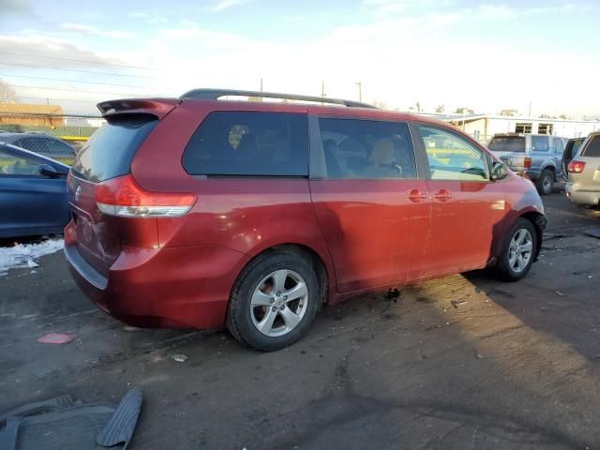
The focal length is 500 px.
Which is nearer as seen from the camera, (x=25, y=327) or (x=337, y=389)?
(x=337, y=389)

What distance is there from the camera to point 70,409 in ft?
9.66

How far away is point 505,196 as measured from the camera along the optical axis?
5246mm

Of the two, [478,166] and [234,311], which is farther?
[478,166]

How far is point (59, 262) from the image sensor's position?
6.16m

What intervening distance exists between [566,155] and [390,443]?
1203cm

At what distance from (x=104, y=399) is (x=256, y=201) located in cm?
159

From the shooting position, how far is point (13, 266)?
5922 millimetres

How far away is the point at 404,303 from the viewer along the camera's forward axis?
488 centimetres

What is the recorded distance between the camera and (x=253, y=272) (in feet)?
11.6

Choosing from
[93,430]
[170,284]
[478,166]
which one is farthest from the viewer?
[478,166]

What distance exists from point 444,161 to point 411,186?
0.63m

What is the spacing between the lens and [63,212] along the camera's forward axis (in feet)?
22.9

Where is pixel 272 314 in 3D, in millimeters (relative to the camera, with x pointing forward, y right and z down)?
(3730, -207, 669)

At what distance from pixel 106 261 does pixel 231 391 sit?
1.21m

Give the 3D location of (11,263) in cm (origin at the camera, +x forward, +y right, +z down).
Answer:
(601, -347, 47)

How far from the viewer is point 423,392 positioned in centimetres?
324

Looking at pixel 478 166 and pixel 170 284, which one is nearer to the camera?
pixel 170 284

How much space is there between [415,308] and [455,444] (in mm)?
2087

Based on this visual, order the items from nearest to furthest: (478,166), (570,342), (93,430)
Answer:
(93,430)
(570,342)
(478,166)

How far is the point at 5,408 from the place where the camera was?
3.02m

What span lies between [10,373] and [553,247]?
7.11 metres

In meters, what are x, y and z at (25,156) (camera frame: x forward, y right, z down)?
(7.00, -3.84, -0.97)
